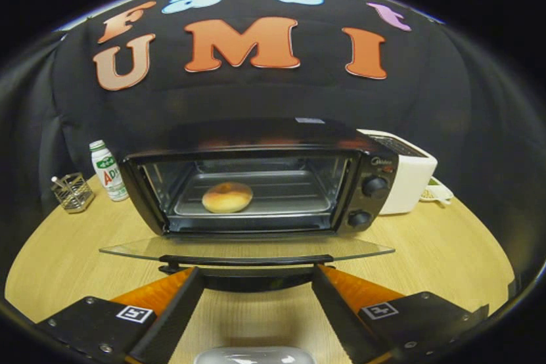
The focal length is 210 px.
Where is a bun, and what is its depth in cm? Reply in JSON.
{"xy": [227, 196], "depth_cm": 31.9}
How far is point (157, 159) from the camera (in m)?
0.25
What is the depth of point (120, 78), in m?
0.57
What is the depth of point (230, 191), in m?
0.33
